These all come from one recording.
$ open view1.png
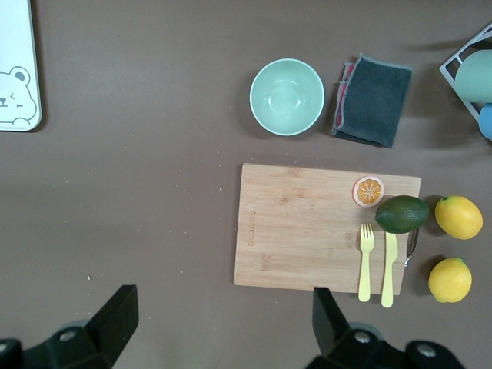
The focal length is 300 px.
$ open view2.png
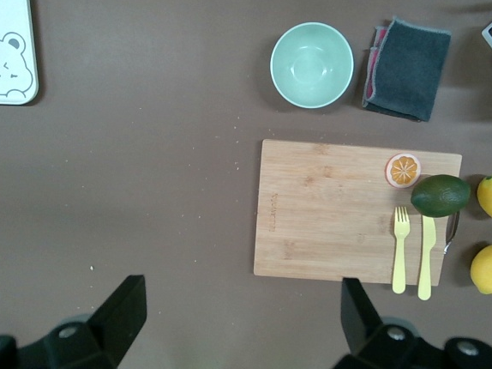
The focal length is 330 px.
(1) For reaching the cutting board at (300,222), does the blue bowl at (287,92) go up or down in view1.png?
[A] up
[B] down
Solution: B
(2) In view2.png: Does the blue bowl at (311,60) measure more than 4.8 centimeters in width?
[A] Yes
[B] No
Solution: A
